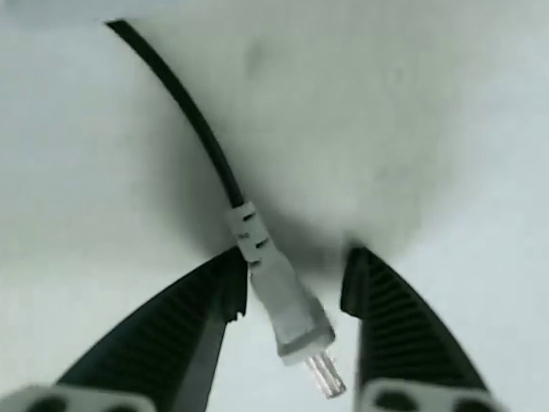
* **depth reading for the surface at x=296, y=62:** 10 cm
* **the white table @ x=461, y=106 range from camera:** 10 cm
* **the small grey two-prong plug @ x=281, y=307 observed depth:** 12 cm
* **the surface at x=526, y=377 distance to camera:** 15 cm
